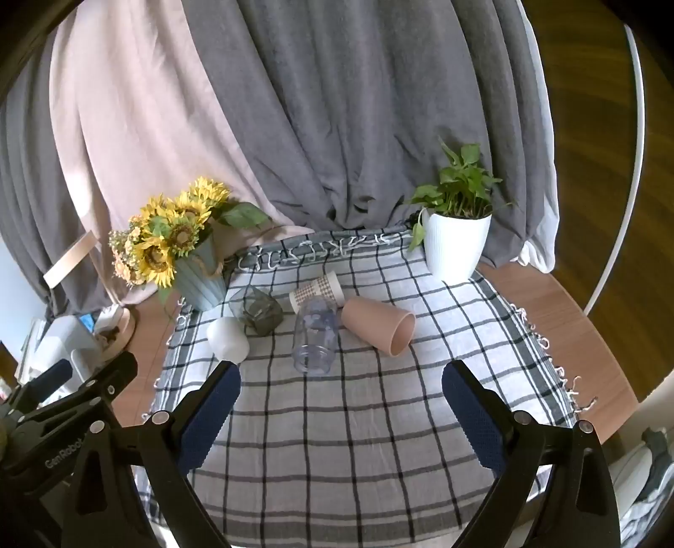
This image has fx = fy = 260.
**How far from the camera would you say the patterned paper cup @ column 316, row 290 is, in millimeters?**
It's about 461 millimeters away.

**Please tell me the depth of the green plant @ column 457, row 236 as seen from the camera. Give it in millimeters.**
That's 425 millimeters.

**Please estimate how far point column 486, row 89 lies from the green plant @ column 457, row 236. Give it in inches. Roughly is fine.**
That's roughly 12 inches.

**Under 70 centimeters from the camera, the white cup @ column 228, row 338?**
Yep.

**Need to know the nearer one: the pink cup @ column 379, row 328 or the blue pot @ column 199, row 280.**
That would be the pink cup.

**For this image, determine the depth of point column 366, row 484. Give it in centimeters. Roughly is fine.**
About 25 centimeters.

